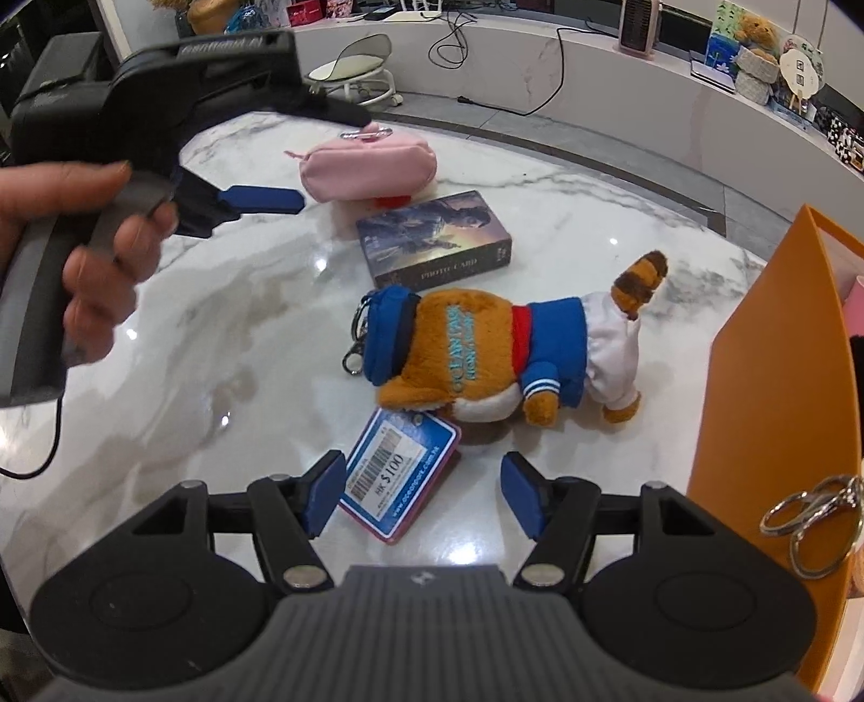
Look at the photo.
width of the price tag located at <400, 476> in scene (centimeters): 4.0
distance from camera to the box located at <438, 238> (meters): 0.239
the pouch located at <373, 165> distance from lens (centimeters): 23.6
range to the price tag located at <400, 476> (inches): 6.7
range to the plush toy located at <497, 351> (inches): 6.4
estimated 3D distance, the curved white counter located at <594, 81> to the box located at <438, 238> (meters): 1.158
